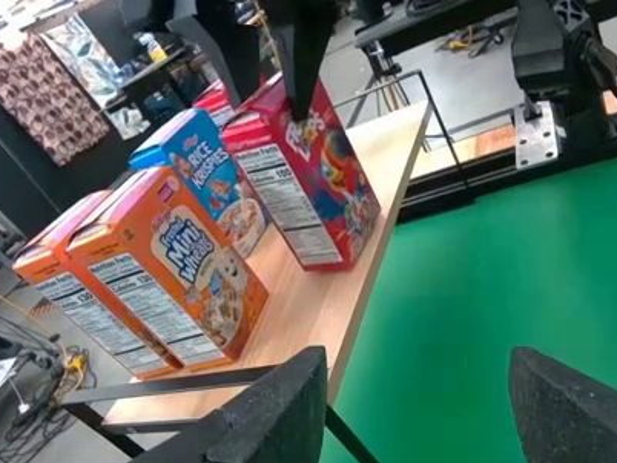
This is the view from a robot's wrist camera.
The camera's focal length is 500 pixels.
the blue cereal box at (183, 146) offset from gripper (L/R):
17.1 cm left
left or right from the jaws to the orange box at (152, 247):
left
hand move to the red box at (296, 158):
6.0 cm left, 2.1 cm up, 22.5 cm forward
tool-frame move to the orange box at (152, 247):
14.3 cm left, 2.7 cm down, 18.7 cm forward
